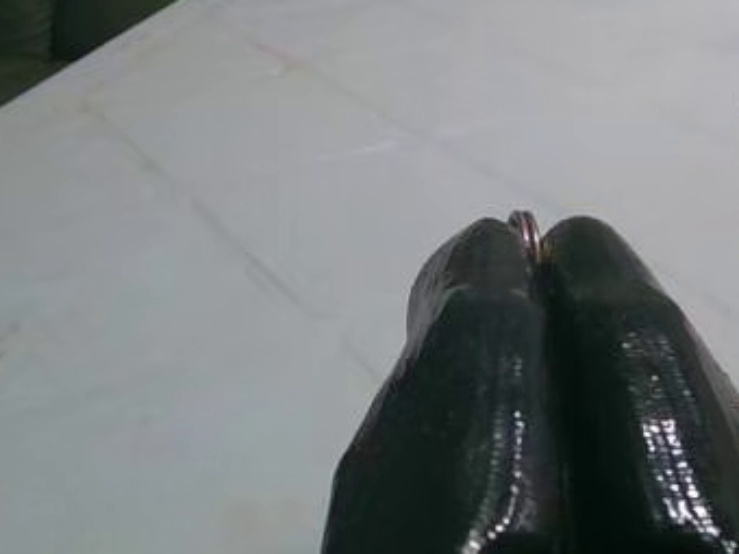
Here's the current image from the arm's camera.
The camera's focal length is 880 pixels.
### Which of the spot at pixel [11, 231] and the spot at pixel [155, 148] is the camera farther from?
spot at pixel [155, 148]

### the depth at the spot at pixel [318, 379], in cm? Leave out the unit.
26.6

### What's the extra depth of the spot at pixel [418, 150] beyond the spot at pixel [98, 450], in cm? Leave out the unit.
15.0

